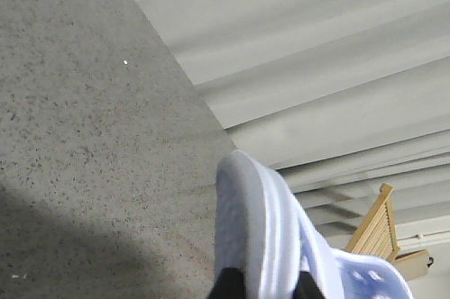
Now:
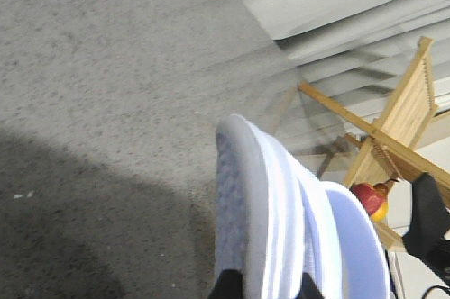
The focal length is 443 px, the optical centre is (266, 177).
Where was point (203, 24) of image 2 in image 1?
[194, 152]
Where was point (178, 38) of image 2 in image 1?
[171, 160]
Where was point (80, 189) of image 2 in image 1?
[66, 279]
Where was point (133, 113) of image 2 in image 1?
[123, 219]
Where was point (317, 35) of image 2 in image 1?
[293, 172]
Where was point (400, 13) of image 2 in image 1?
[366, 162]
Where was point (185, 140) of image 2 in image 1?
[163, 249]
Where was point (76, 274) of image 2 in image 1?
out of view
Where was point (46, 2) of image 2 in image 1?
[72, 122]
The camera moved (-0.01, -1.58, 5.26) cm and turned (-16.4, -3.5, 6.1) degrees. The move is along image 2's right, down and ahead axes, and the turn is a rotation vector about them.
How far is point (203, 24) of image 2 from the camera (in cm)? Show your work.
Match in image 1: (194, 152)
Lens distortion: small
Without the rotation = (194, 152) rotated by (16.4, 3.5, -6.1) degrees = (209, 27)
Shift in x = 209 - 203 = 6 px, too small to triangulate
Depth by eye ~ 54.3 cm
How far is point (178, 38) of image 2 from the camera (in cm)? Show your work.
Match in image 1: (171, 160)
Lens distortion: small
Without the rotation = (171, 160) rotated by (16.4, 3.5, -6.1) degrees = (187, 39)
Shift in x = 187 - 178 = 9 px, too small to triangulate
Depth by eye ~ 47.3 cm
